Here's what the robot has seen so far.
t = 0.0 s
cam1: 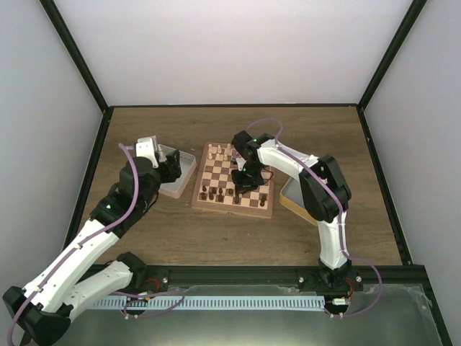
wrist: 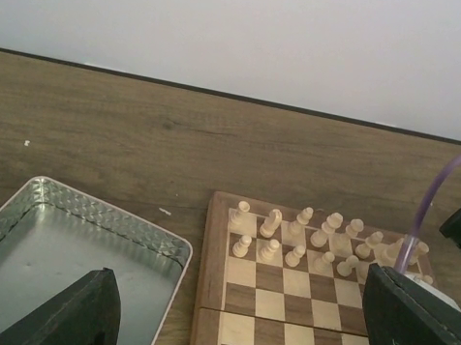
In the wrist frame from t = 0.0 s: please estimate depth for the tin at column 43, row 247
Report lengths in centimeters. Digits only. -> 37.8
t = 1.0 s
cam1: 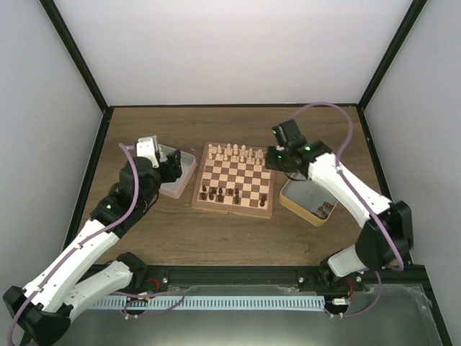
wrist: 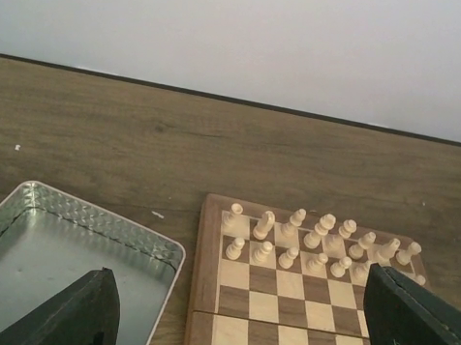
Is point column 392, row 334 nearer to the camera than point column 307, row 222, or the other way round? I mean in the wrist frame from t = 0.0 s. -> point column 392, row 334
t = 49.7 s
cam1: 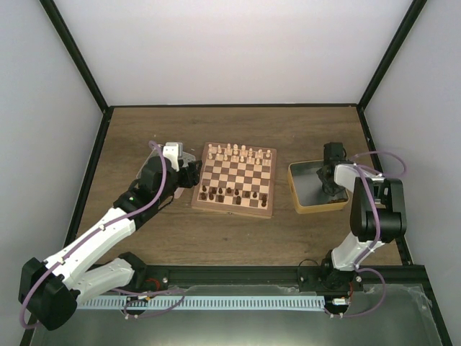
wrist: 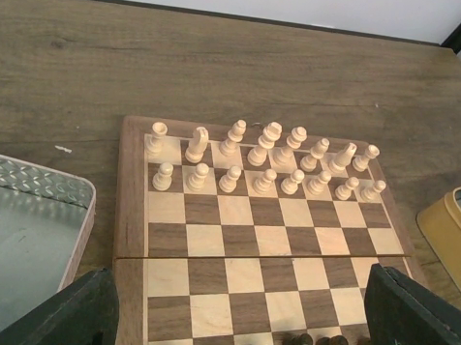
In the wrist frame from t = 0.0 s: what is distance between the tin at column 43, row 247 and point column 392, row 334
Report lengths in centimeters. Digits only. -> 37.0
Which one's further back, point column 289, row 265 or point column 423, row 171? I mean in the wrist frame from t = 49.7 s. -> point column 423, row 171
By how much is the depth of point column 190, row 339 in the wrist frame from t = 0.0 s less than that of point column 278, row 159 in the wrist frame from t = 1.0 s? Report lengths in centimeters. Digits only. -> 20.7
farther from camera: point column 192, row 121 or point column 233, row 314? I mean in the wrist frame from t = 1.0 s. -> point column 192, row 121
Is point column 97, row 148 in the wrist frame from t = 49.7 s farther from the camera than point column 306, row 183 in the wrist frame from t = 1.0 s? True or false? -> False.
